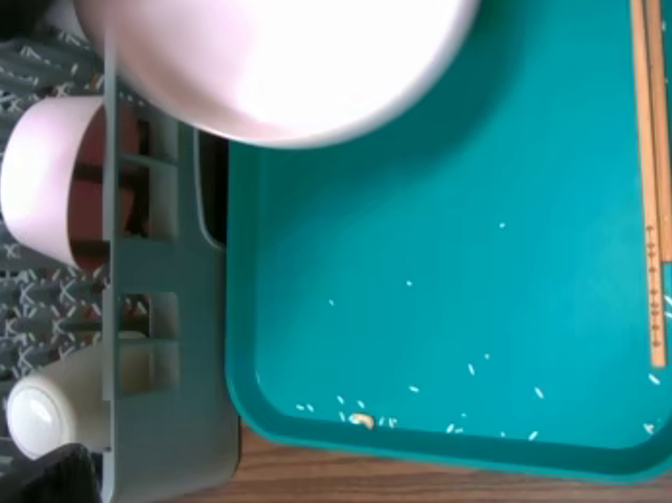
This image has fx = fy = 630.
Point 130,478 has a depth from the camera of 38.3 cm.
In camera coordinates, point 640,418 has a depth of 31.2 cm.
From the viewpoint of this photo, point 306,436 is 41.2 cm away.
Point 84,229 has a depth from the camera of 39.5 cm.
